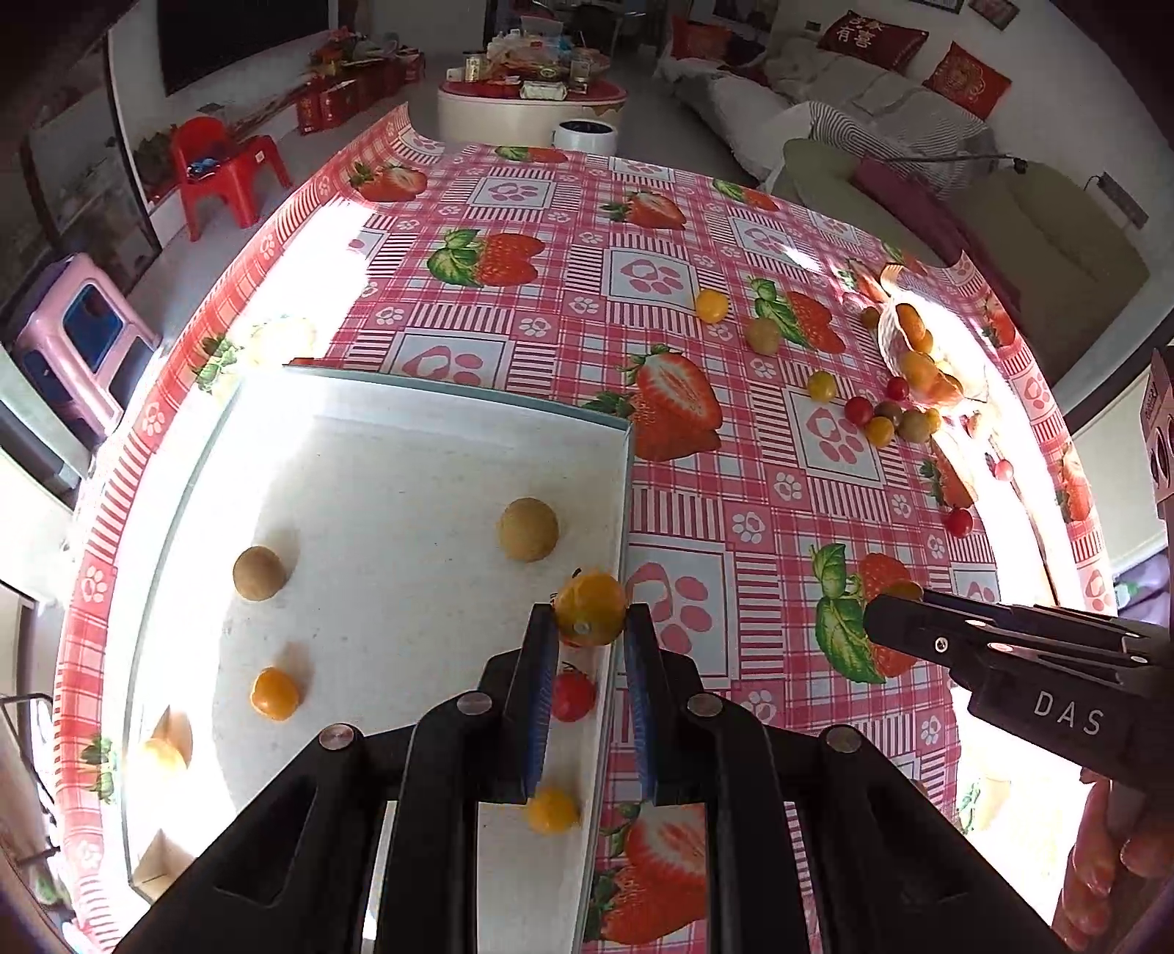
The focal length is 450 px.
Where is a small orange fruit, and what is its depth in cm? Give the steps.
Location: (589, 607)
Opposite edges: (590, 572), (590, 646)
Size in the image = 646 - 572 = 74 px
Real size ≈ 2.0 cm
Distance = focal length × real size / size in the image = 450 × 2.0 / 74 = 12.2 cm
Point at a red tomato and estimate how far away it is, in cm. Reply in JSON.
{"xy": [573, 696], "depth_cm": 16.2}
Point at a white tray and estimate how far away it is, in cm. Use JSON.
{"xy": [412, 412], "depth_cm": 21.1}
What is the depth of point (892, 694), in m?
0.195
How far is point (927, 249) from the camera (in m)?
0.718
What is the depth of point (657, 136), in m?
1.618
